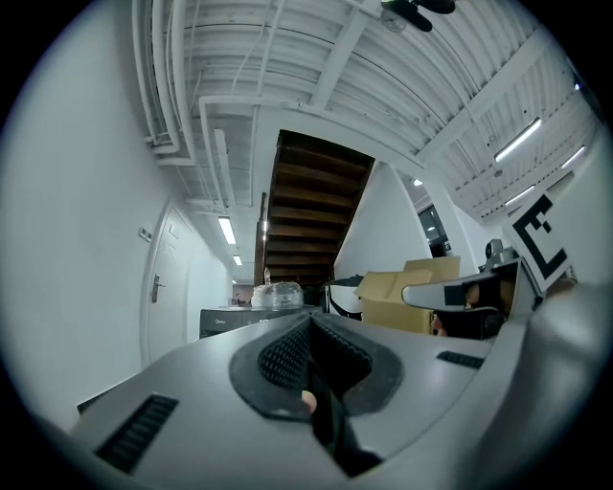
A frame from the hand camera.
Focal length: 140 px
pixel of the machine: <231, 320>
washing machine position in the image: Washing machine not found.
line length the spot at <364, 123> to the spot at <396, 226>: 126 cm.
